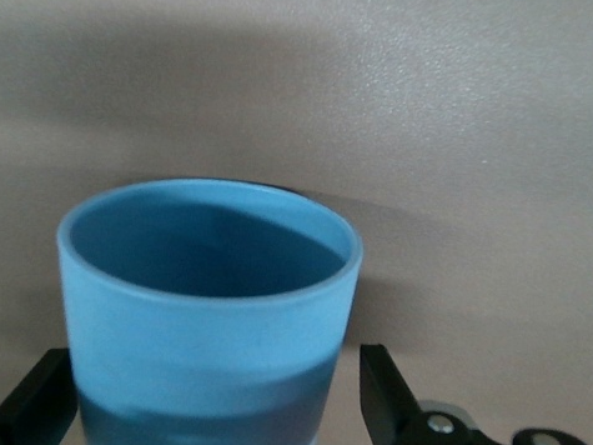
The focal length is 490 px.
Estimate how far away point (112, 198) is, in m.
0.149
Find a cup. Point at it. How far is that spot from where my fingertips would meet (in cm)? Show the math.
Where the fingertips would meet: pixel (218, 354), depth ≈ 16.4 cm
Cup: pixel (210, 288), depth ≈ 16.8 cm
Ahead = object depth - fingertip depth = 16.8 - 16.4 = 0.4 cm
Right of the fingertips ≈ -0.3 cm
Down from the fingertips ≈ -2.2 cm
Distance = sqrt(ahead^2 + right^2 + down^2) = sqrt(0.4^2 + (-0.3)^2 + (-2.2)^2) = 2.3 cm
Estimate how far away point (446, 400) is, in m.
0.177
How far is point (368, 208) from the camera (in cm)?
16.2
